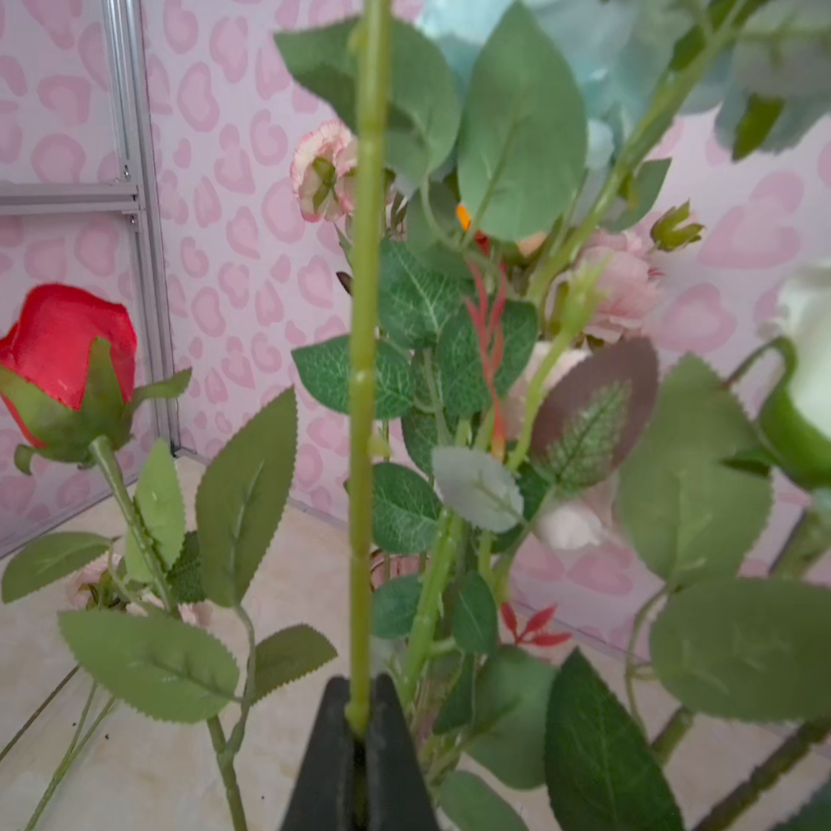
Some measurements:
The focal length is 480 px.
Prompt: If they were matching objects, which would take up fewer pixels in this wrist-camera shot, the flower stem at (370, 99) or the red rose at (42, 352)?
Response: the red rose

Prompt: To push the red rose at (42, 352) off the nearer of the photo's left and right edges, which side of it do I poke, left or right?
Response: right

Prompt: If the red rose at (42, 352) drifted to the left in the image and the flower stem at (370, 99) didn't move, would the two get closer horizontally?
Response: no

